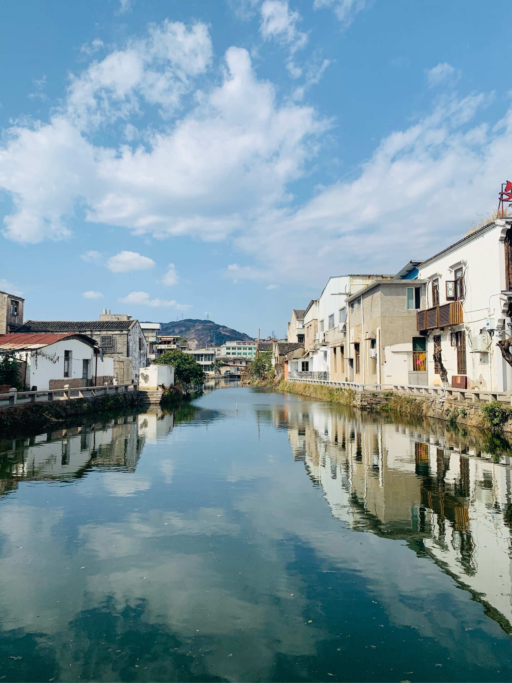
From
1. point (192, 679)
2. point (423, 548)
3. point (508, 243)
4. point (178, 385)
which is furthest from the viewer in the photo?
point (178, 385)

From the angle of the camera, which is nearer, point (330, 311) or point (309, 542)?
point (309, 542)

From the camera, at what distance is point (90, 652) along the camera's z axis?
15.1 feet

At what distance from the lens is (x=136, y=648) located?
4652 mm

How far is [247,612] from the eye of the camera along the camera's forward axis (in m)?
5.27

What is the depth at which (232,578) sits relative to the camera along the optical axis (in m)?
6.11

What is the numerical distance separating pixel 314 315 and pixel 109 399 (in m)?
33.8

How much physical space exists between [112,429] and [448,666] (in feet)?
63.4

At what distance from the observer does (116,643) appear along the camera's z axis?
4.74m

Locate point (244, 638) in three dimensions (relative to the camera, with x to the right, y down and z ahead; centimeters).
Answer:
(-12, 316, 478)

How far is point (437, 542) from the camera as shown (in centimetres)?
725

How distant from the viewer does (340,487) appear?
10594mm

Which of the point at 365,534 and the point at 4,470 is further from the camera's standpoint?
the point at 4,470

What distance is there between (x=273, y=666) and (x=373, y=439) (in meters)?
14.1

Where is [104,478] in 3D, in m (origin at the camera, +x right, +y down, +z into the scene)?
(-3.99, 3.60, 11.82)

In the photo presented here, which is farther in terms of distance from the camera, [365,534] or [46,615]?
[365,534]

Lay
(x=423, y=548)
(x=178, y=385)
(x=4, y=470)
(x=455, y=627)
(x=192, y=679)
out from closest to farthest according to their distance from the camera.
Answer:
(x=192, y=679) < (x=455, y=627) < (x=423, y=548) < (x=4, y=470) < (x=178, y=385)

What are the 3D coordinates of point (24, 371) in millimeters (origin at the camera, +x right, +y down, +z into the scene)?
(-13118, 1699, 25469)

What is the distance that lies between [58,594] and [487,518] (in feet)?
24.1

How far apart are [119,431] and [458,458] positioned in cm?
1441

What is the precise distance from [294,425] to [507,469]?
11866 mm

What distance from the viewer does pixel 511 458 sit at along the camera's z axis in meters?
13.5

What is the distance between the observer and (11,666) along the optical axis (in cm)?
438
